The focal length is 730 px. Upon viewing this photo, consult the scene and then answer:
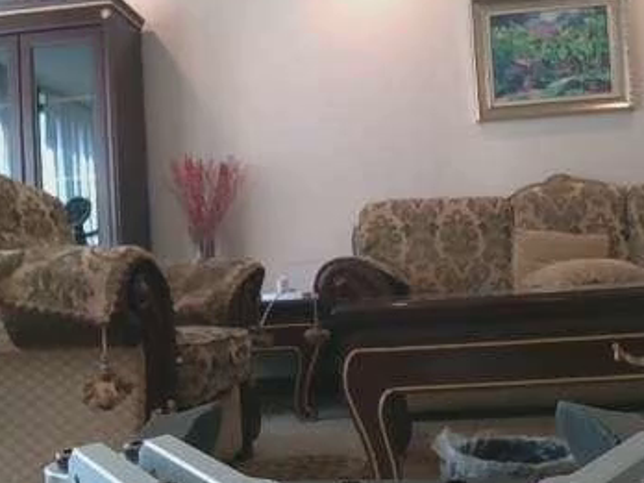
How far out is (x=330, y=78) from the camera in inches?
156.01

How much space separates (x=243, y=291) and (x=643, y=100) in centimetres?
246.3

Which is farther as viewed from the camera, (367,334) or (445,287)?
(445,287)

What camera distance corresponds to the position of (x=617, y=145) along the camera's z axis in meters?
3.712

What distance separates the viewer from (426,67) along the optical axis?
388.9 centimetres

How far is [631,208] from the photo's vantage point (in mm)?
3410

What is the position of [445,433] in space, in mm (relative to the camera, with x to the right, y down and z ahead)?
(208, 325, 1219)

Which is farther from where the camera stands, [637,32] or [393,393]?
[637,32]

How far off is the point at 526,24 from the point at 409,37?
2.019 ft

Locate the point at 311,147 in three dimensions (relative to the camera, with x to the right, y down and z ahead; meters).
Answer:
(-0.053, -0.508, 3.952)

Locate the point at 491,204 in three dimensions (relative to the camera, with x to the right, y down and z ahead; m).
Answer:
(0.828, -0.180, 3.538)

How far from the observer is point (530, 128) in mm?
3787

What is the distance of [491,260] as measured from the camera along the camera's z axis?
3.437m

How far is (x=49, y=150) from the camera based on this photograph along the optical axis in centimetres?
376.6

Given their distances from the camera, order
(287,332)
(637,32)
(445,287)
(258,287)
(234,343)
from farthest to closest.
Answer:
1. (637,32)
2. (445,287)
3. (287,332)
4. (258,287)
5. (234,343)

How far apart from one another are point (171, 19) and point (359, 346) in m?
2.992

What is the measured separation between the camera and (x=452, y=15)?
12.746 ft

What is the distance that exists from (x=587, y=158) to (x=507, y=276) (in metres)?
0.861

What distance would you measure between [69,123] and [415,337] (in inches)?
106.15

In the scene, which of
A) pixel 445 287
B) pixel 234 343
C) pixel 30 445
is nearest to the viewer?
pixel 30 445

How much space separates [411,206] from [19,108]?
6.696 ft

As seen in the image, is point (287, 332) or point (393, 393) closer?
point (393, 393)

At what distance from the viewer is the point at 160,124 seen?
408.0 centimetres
